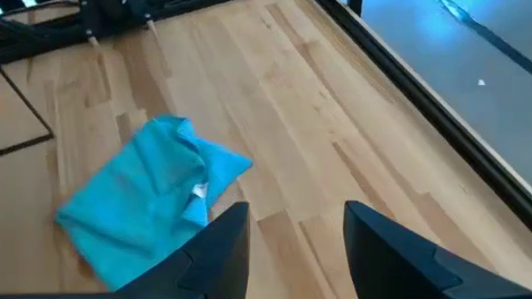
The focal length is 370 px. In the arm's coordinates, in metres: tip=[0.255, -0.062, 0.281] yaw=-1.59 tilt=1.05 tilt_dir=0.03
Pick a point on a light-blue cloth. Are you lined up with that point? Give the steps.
Light-blue cloth: pixel (137, 211)
Spot straight below the gripper: below the picture
Gap right in the picture: about -0.186 m
Gap up in the picture: about 0.174 m
Picture right, in the arm's axes = (cos(yaw), sin(yaw)) = (cos(-1.59), sin(-1.59)) = (-0.019, -1.000)
Picture up, in the arm's axes = (-sin(yaw), cos(yaw)) = (1.000, -0.019)
Move = gap right * picture right + gap up * picture up = -0.186 * (-0.019, -1.000) + 0.174 * (1.000, -0.019) = (0.178, 0.183) m
New position = tip + move = (0.255, -0.062) + (0.178, 0.183) = (0.433, 0.121) m
Distance to move = sqrt(0.178^2 + 0.183^2) = 0.255 m
Lined up (within 0.02 m)? 0.255 >= 0.02, so no
